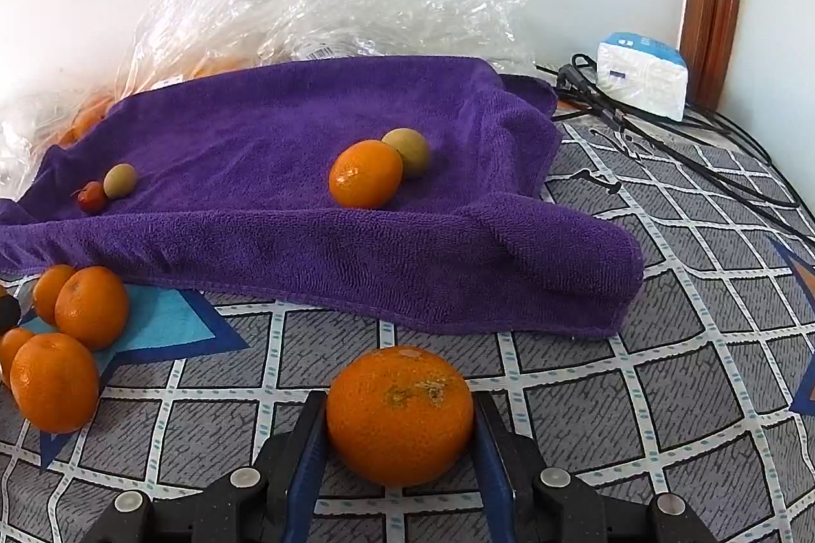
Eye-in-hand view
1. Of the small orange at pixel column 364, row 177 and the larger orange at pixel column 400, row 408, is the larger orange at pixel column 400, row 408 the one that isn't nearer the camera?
no
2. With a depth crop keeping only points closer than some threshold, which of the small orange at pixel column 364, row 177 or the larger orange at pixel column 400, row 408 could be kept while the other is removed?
the larger orange
